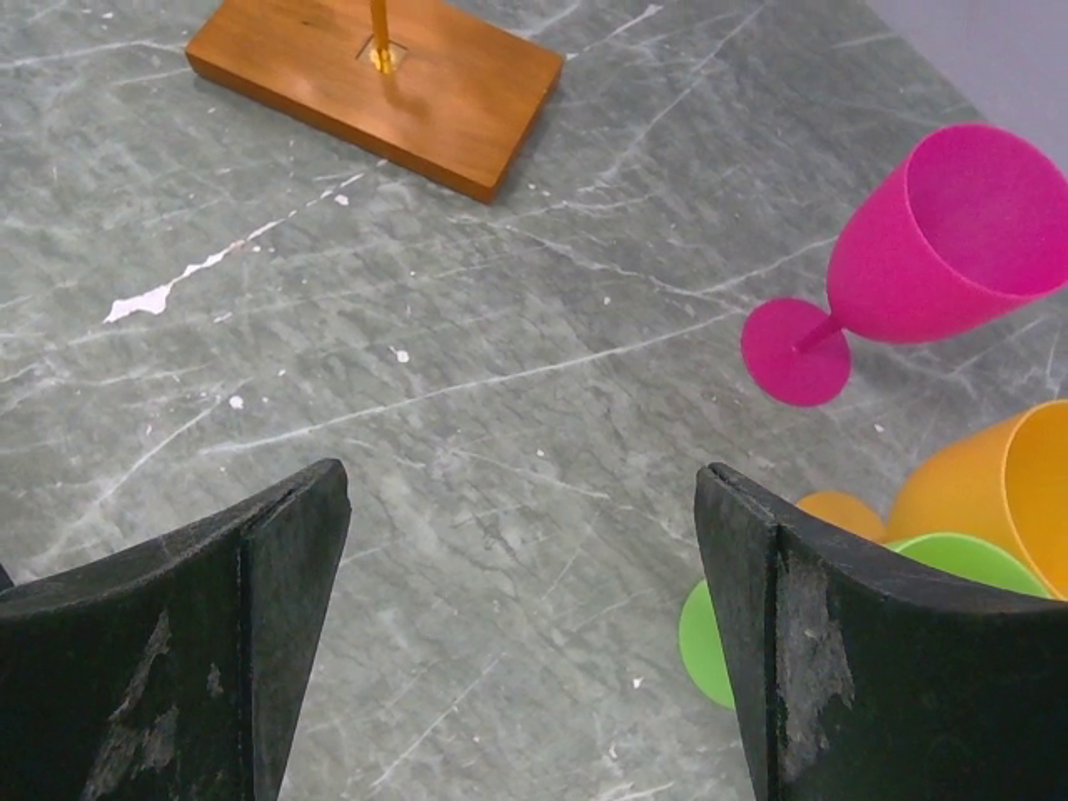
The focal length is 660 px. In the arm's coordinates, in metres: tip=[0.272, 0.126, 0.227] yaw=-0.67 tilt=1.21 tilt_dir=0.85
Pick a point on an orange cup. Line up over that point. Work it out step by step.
Orange cup: pixel (995, 488)
Spot straight below the gripper: (486, 553)
Error right in the image ≈ 0.172 m
Error up in the image ≈ 0.010 m
Image right, in the arm's axes = (cos(yaw), sin(yaw)) = (cos(-0.67), sin(-0.67)) = (0.784, -0.621)
Image up, in the arm's axes = (-sin(yaw), cos(yaw)) = (0.621, 0.784)
Move = error right * image right + error up * image up = 0.172 * (0.784, -0.621) + 0.010 * (0.621, 0.784) = (0.141, -0.099) m
Target = tip + move = (0.272, 0.126) + (0.141, -0.099) = (0.413, 0.027) m
Length of the move = sqrt(0.141^2 + (-0.099)^2) = 0.172 m
Lined up already (within 0.02 m)? 0.172 >= 0.02, so no
